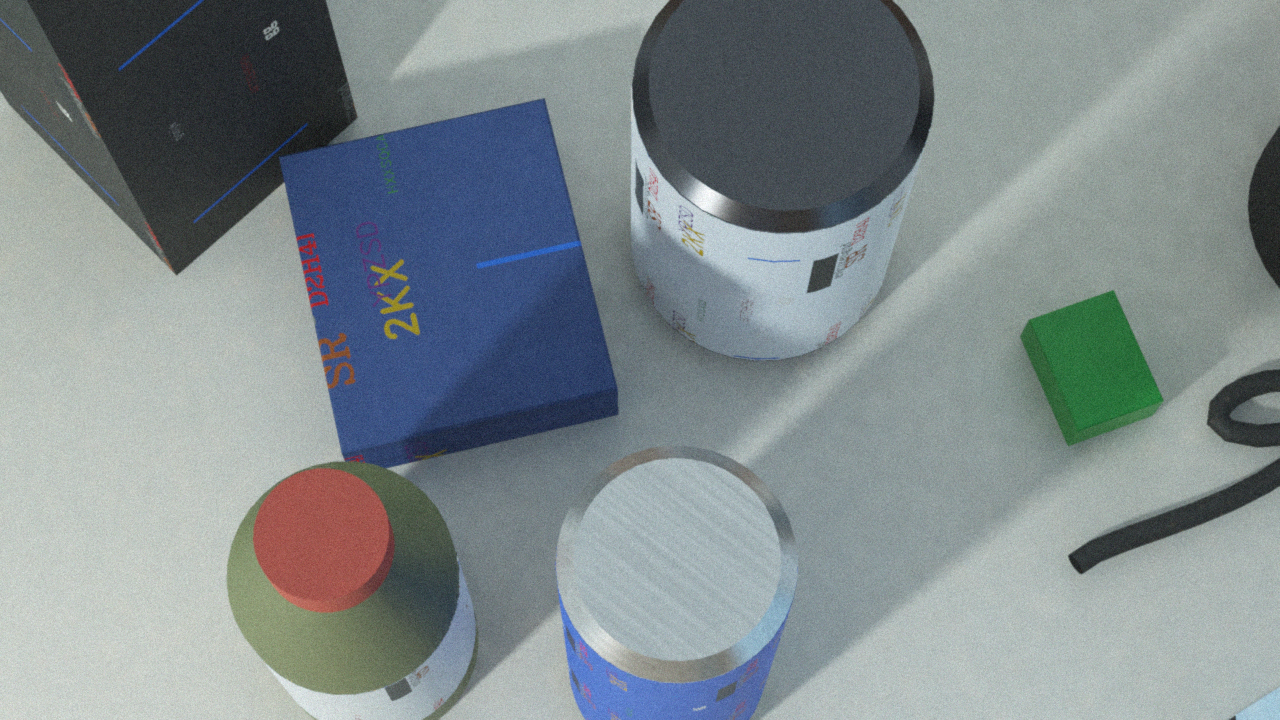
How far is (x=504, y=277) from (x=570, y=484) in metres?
0.061

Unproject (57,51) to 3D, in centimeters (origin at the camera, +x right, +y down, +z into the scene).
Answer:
(-13.1, -6.9, 52.5)

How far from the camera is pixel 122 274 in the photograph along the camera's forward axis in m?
0.667

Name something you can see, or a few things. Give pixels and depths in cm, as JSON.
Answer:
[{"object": "can", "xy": [674, 587], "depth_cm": 50.4}]

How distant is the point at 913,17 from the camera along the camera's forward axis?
693mm

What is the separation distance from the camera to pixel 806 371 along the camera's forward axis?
0.659 metres

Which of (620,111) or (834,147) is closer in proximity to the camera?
(834,147)

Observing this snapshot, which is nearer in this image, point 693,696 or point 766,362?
point 693,696

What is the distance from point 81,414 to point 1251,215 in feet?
1.109

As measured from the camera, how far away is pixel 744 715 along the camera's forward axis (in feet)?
1.952

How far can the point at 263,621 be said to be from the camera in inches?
21.16

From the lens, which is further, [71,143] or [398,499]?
[71,143]

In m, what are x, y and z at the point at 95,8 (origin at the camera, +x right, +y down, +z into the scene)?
(-0.122, -0.079, 0.523)

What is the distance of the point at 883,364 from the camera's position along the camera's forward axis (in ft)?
2.165

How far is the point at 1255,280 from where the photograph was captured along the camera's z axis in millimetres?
668

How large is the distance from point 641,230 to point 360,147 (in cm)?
8.7

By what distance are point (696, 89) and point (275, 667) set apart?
0.171m

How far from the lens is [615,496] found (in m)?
0.510
